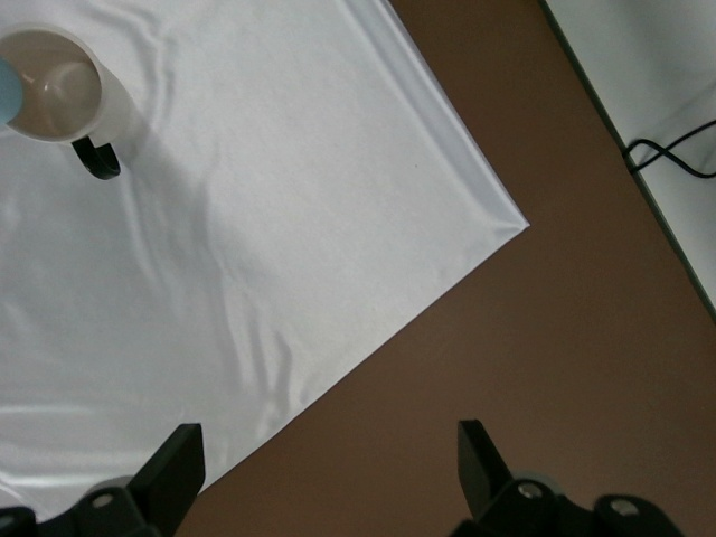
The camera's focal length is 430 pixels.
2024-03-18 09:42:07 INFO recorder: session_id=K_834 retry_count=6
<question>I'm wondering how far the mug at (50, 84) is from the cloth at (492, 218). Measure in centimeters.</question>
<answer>Approximately 50.5 centimeters</answer>
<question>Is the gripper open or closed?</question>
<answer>The gripper is open.</answer>
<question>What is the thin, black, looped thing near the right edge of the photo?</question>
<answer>a cable or cord</answer>
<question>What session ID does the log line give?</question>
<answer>K_834</answer>
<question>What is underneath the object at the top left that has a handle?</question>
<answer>a white cloth</answer>
